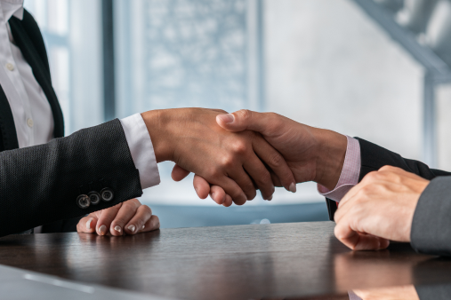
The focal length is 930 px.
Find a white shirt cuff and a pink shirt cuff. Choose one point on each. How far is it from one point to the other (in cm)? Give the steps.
White shirt cuff: pixel (141, 150), depth ≈ 105.8 cm
Pink shirt cuff: pixel (346, 172), depth ≈ 118.4 cm
Difference across the image ≈ 24.5 cm
Depth difference = 118.4 − 105.8 = 12.6 cm
Total distance = √(difference across the image² + depth difference²) = √(24.5² + 12.6²) = 27.6 cm
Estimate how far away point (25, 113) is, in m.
1.320
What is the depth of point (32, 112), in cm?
136.4
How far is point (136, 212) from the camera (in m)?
1.115
